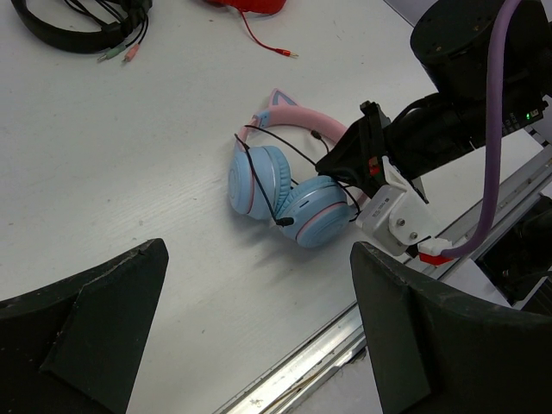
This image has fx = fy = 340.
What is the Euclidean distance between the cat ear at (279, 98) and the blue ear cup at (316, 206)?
Measured in 3D, the distance from the cat ear at (279, 98) to the blue ear cup at (316, 206) is 8.4 inches.

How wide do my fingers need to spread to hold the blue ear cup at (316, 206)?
Measured across, the blue ear cup at (316, 206) comes to 3.0 inches.

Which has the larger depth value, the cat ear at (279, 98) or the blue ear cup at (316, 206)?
When the cat ear at (279, 98) and the blue ear cup at (316, 206) are compared by camera distance, the farther is the cat ear.

